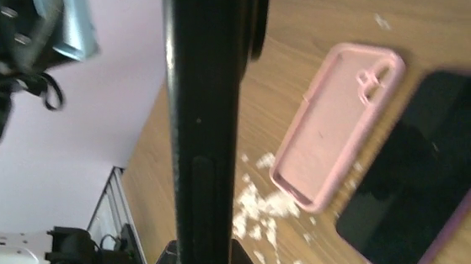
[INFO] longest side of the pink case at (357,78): 152 mm
